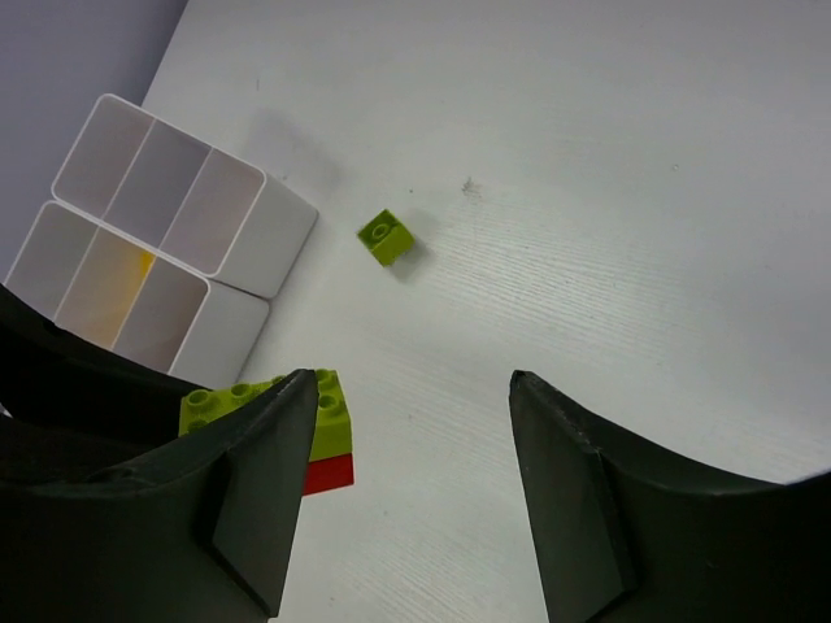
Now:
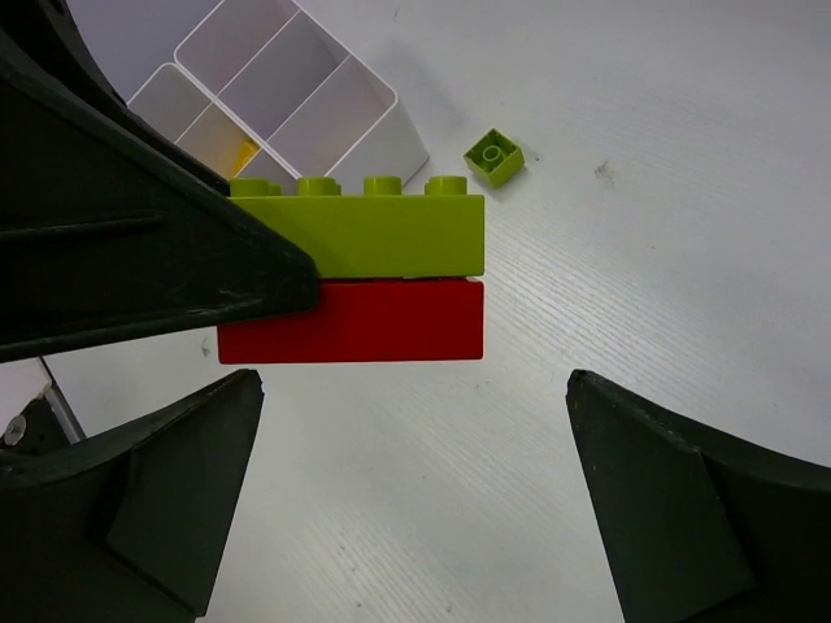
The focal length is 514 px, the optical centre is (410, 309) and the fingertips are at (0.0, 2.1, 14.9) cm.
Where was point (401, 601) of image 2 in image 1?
out of view
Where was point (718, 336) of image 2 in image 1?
[600, 315]
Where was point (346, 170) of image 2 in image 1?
[240, 253]
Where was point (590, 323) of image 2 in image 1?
[491, 333]
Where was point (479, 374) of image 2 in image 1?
[408, 407]
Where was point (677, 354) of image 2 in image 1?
[569, 341]
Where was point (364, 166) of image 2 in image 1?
[256, 244]
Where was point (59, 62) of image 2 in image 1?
out of view
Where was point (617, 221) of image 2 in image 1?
[492, 231]
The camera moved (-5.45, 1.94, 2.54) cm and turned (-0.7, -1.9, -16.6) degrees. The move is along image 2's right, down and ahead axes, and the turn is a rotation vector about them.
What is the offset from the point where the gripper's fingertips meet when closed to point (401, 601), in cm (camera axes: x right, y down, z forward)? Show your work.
Match in image 1: out of view, so can't triangulate
Depth by eye ≈ 31.1 cm
Right of the camera ≈ -0.6 cm
Down from the camera ≈ 17.9 cm
Offset = (right, down, depth) - fingertips = (-0.6, 17.9, 31.1) - (0.0, 2.1, 14.9) = (-0.6, 15.8, 16.2) cm
Is that point where the fingertips would close? no
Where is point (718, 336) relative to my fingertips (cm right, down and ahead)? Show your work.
Match in image 1: (600, 315)
Lens distortion: small
Without the rotation = (600, 315) rotated by (0.7, 1.9, 16.6) degrees = (610, 366)
Shift in x = 610 - 718 = -108 px
Pixels from centre = 610 - 410 = 200 px
Depth = (focal length × move right - pixels from centre × move ahead) / shift = (514 × (-5.45) - 200 × 2.54) / (-108) = (-2801.3 - 508) / (-108) = -3309.3 / (-108) = 30.6 cm
Right of the camera ≈ 18.6 cm
Down from the camera ≈ 1.7 cm
Offset = (right, down, depth) - fingertips = (18.6, 1.7, 30.6) - (0.0, 2.1, 14.9) = (18.6, -0.4, 15.7) cm
Is that point where the fingertips would close? no
